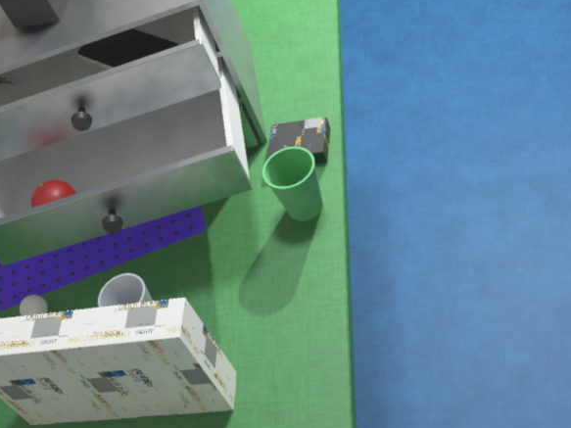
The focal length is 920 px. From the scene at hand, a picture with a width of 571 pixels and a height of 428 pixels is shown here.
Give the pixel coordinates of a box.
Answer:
(102, 362)

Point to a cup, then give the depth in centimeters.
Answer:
(290, 172), 129.3 centimeters

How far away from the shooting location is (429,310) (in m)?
1.861

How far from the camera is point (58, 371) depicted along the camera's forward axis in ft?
3.558

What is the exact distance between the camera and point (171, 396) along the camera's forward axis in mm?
1119

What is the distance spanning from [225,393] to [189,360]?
0.326ft

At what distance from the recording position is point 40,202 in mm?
1238

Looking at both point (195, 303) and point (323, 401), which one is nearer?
point (323, 401)

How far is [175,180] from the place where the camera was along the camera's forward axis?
1.185m

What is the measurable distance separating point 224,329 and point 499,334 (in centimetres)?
75.4

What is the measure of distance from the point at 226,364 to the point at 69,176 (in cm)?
39.7

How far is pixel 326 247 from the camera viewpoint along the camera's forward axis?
49.40 inches

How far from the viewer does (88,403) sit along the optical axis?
3.766ft

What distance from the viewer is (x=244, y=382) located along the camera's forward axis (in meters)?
1.161

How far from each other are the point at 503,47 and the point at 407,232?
57.0 centimetres

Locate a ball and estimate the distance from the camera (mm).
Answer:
(33, 306), 1294 mm

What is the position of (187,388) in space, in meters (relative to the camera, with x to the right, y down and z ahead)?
(-0.118, 0.210, 1.099)

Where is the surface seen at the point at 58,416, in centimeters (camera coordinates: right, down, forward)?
(-29.7, 26.5, 118.6)
